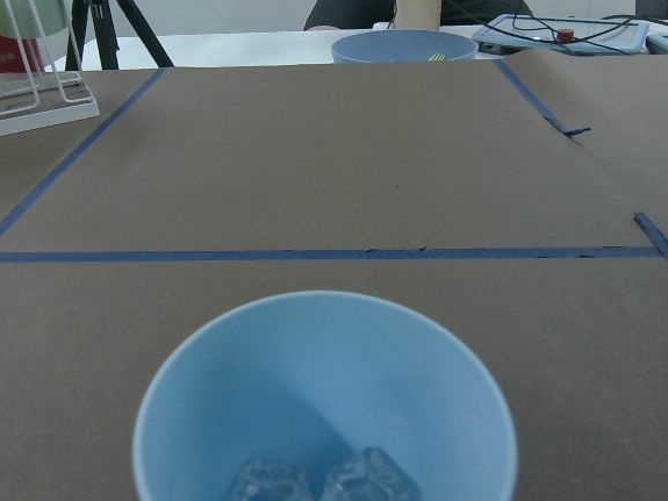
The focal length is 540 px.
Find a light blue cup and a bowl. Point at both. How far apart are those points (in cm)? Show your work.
Light blue cup: at (303, 379), depth ≈ 14.9 cm
Bowl: at (380, 47), depth ≈ 80.7 cm
Offset across the image ≈ 32.4 cm
Depth offset = 80.7 − 14.9 = 65.8 cm
Straight-line distance = √(offset across the image² + depth offset²) = √(32.4² + 65.8²) = 73.3 cm
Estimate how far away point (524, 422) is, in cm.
21.0
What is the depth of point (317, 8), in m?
1.395
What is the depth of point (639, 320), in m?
0.255
